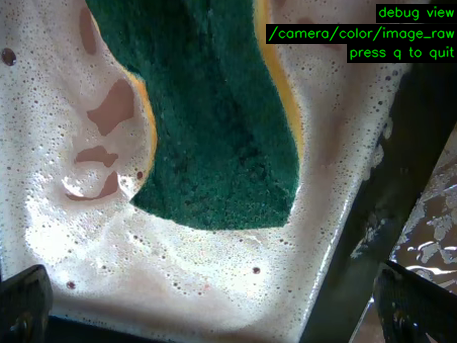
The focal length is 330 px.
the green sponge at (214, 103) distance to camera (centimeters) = 11.5
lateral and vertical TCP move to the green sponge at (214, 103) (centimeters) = right by 0.1, up by 4.1
